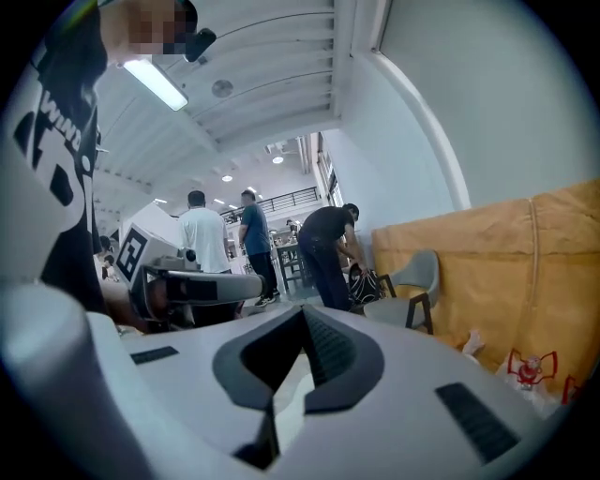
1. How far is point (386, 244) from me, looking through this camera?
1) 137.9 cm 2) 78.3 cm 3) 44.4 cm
1)
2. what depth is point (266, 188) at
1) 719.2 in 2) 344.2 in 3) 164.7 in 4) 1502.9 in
3)
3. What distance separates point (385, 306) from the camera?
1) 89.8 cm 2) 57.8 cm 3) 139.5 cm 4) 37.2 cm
1)
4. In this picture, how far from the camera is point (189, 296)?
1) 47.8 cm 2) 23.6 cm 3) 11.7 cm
3)
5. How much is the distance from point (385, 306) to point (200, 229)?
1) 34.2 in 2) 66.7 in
2)
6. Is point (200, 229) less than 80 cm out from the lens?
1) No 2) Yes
1)
